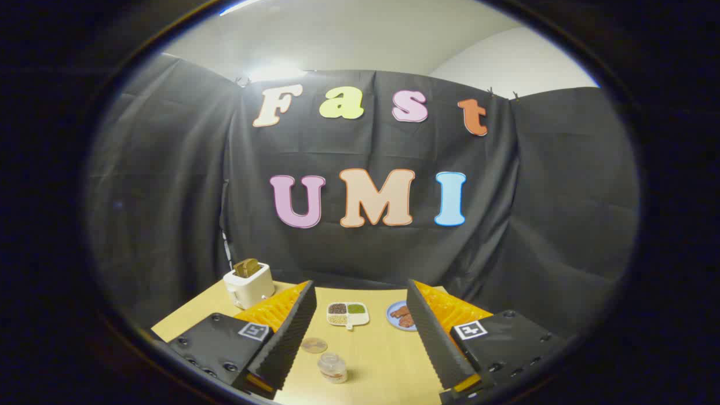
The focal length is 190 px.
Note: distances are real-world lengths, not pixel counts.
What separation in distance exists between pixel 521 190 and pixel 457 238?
1.500 feet

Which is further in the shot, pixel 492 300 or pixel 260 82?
pixel 260 82

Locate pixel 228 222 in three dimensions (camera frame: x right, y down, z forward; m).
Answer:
(-0.801, 0.131, 0.950)

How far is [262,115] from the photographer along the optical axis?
87.4cm

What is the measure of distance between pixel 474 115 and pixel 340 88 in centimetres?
72.9

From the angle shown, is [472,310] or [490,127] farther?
[490,127]

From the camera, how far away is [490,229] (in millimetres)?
772

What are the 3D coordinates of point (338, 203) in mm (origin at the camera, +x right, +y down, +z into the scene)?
(-99, 3, 870)

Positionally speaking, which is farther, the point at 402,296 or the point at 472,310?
the point at 402,296

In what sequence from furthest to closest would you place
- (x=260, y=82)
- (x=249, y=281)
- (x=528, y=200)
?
(x=260, y=82) > (x=528, y=200) > (x=249, y=281)

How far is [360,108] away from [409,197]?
0.550 metres

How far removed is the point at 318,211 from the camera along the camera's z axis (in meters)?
0.885

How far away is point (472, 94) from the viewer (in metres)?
0.766

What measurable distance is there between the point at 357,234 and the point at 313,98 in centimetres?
84.2

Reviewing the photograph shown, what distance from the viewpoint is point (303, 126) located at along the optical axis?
0.862 m

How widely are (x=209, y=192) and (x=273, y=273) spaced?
658 millimetres

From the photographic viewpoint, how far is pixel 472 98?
2.524ft

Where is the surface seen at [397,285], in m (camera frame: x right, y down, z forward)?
(0.188, 0.479, 0.861)

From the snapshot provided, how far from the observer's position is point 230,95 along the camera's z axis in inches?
31.56

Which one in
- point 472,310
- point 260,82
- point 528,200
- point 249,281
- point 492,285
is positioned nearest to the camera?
point 472,310

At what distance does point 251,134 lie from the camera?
2.938ft

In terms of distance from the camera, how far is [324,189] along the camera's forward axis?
0.873 meters

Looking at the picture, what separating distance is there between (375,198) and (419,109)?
0.553 metres
